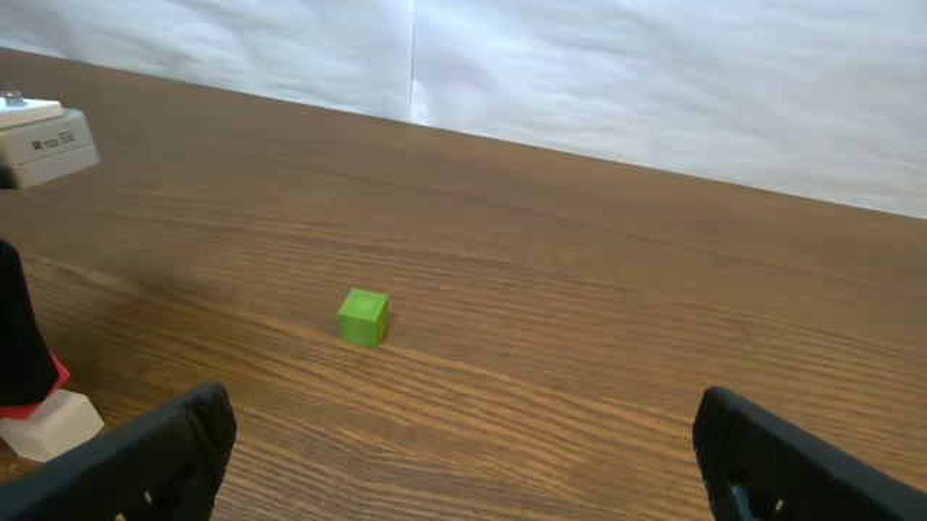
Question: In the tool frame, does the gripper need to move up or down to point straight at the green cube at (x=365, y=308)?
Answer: Down

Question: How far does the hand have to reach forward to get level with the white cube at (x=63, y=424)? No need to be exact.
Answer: Around 0.09 m

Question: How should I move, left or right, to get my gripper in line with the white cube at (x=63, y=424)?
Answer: Left

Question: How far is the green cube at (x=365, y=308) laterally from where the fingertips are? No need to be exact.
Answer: Left 0.07 m

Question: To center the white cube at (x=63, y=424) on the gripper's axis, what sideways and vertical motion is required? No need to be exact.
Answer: Left 0.20 m and down 0.11 m

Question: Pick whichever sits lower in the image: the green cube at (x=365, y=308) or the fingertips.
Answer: The fingertips

